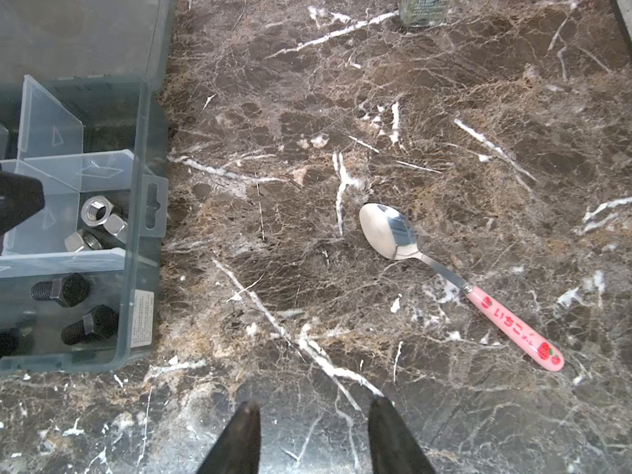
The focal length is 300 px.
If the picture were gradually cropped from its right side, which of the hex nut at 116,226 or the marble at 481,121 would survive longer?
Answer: The hex nut.
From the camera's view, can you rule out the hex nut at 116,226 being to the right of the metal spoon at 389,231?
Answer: Yes.
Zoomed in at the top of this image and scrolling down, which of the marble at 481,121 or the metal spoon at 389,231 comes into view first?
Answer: The marble.
